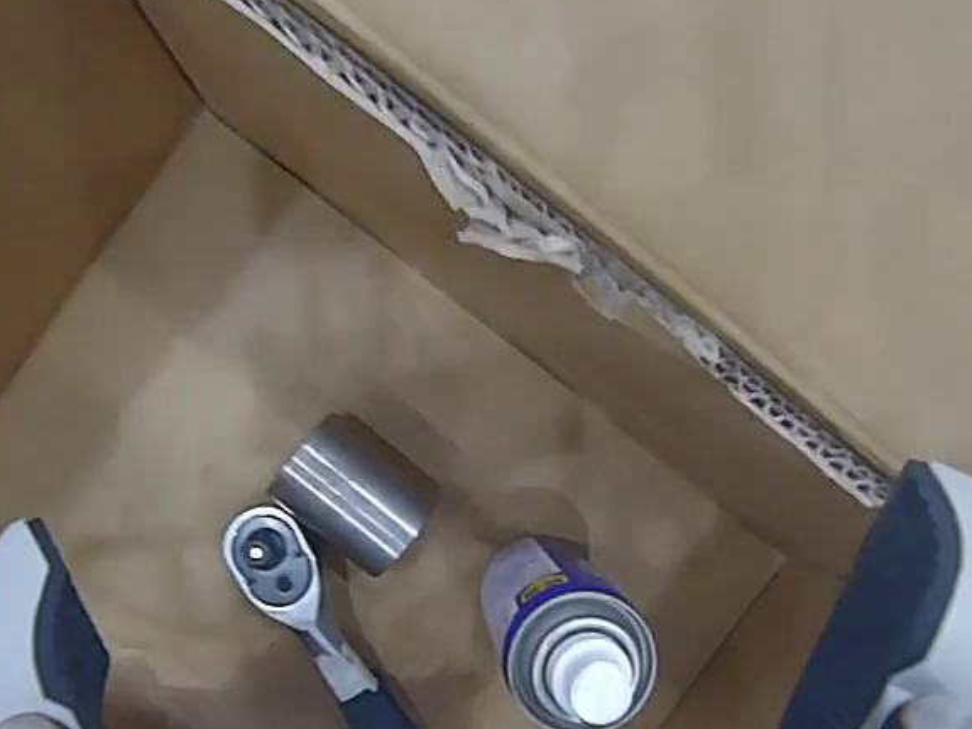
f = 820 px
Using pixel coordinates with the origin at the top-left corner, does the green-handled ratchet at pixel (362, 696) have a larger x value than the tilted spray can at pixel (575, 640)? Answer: no
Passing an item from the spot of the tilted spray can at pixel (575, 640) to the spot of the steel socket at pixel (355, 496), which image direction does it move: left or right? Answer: left
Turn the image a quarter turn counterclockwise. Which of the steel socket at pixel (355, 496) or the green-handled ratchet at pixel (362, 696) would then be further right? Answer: the green-handled ratchet
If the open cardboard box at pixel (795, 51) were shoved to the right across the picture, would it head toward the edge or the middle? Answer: the edge
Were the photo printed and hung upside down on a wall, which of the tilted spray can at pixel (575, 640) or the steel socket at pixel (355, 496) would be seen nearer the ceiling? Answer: the tilted spray can
